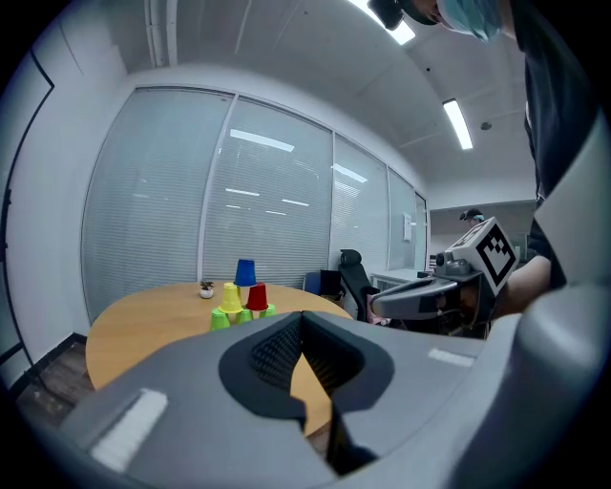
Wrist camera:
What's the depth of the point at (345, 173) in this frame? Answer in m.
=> ~1.504 m
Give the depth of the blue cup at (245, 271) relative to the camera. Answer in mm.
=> ~400 mm
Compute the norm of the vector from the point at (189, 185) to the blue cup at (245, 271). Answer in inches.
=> ~35.5 in
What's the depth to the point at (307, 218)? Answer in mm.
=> ~1274 mm
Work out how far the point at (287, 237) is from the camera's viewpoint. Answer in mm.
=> ~1185 mm
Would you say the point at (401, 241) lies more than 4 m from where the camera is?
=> no
